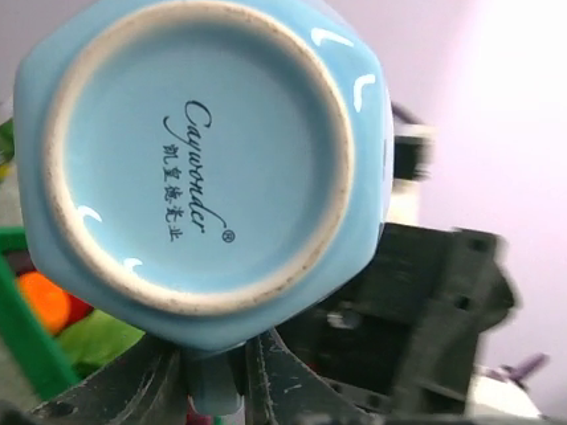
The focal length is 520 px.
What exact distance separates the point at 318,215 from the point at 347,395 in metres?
0.201

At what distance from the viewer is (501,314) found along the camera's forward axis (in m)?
0.331

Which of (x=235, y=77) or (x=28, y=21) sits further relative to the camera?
(x=28, y=21)

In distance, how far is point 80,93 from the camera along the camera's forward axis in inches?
2.93

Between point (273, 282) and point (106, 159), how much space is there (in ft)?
0.104

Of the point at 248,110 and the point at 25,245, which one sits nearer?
the point at 248,110

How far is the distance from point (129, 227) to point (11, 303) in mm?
552

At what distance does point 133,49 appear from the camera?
0.245 ft

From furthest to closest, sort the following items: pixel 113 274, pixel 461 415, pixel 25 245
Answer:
pixel 25 245 → pixel 461 415 → pixel 113 274

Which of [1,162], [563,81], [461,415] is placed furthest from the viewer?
[563,81]

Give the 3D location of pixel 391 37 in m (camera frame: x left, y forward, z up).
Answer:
(-0.160, 0.816, 0.261)

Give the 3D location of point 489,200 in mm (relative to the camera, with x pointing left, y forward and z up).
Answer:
(-307, 806, 16)

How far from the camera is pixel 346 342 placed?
0.275 meters

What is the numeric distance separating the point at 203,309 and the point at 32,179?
0.033 metres

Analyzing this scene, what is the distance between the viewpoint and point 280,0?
0.258ft

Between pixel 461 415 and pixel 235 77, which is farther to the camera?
pixel 461 415

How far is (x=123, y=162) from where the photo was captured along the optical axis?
7.8cm

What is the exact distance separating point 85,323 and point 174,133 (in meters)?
0.584

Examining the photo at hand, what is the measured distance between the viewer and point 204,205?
3.13 inches

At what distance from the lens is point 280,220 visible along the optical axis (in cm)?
8.1

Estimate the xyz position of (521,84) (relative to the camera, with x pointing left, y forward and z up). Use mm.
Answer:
(-342, 793, 184)

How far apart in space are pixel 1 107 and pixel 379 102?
3.316 feet

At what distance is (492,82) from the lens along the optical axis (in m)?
0.799
